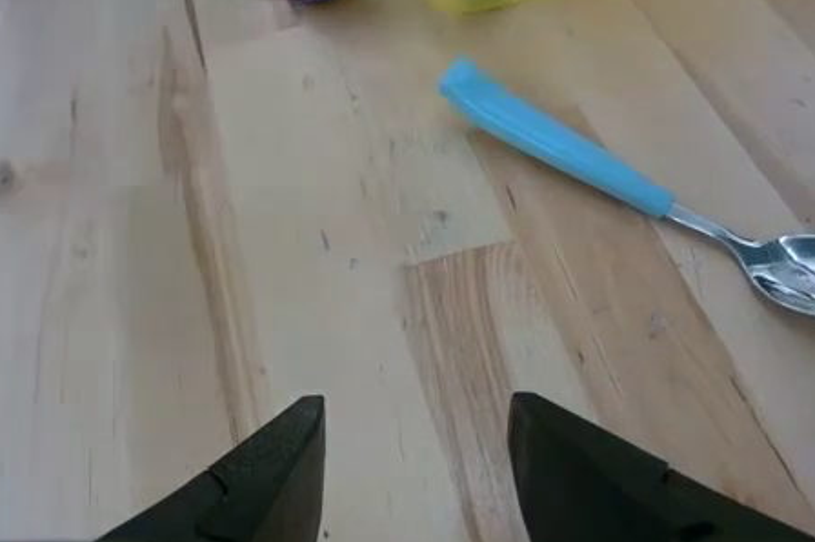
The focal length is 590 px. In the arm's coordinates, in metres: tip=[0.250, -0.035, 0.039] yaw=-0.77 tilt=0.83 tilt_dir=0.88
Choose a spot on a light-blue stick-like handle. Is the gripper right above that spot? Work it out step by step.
Light-blue stick-like handle: at (495, 110)
Going straight down, the gripper lands at: (422, 481)
Error right in the image ≈ 0.031 m
Error up in the image ≈ 0.122 m
Image right, in the arm's axes = (cos(yaw), sin(yaw)) = (cos(-0.77), sin(-0.77)) = (0.718, -0.696)
Image up, in the arm's axes = (-sin(yaw), cos(yaw)) = (0.696, 0.718)
Move = error right × image right + error up × image up = 0.031 × (0.718, -0.696) + 0.122 × (0.696, 0.718) = (0.107, 0.066) m
Target = tip + move = (0.250, -0.035) + (0.107, 0.066) = (0.357, 0.031) m
Distance to move = √(0.107² + 0.066²) = 0.126 m
Lined up (within 0.02 m)? 0.126 ≥ 0.02, so no
